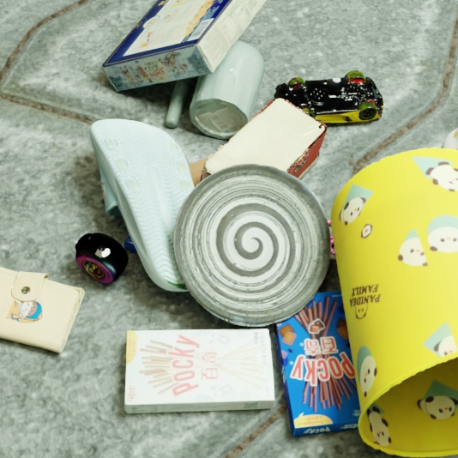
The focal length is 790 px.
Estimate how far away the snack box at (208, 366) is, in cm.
84.2
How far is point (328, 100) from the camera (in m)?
1.034
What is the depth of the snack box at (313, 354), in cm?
85.8
